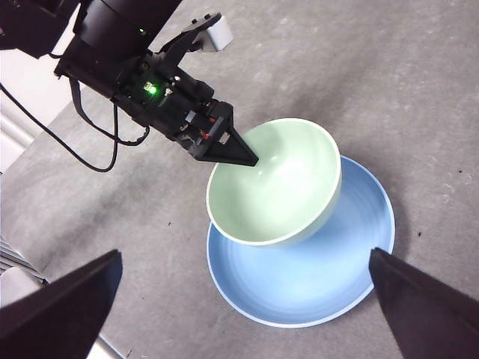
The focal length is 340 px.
Query: Is the strip of image to the left of the plate @ (328, 276) narrower than the strip to its right?
Result: no
Query: If the plate @ (328, 276) slid sideways at a constant speed, which way, right or left, would get it out of the photo later?
Result: left
